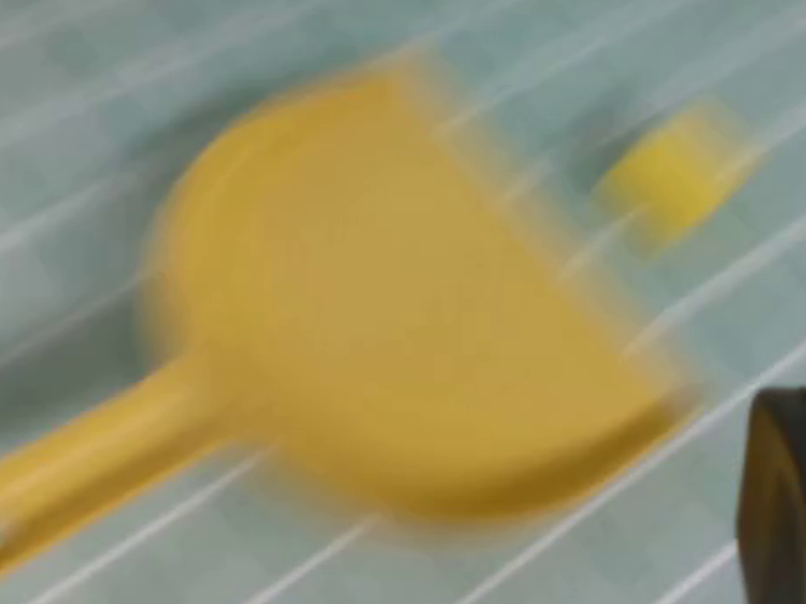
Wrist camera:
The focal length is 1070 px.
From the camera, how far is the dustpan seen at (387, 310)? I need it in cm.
40.6
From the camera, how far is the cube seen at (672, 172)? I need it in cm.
40.9
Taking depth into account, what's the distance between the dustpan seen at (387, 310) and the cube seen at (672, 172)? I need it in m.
0.121
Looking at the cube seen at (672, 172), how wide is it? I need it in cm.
3.9
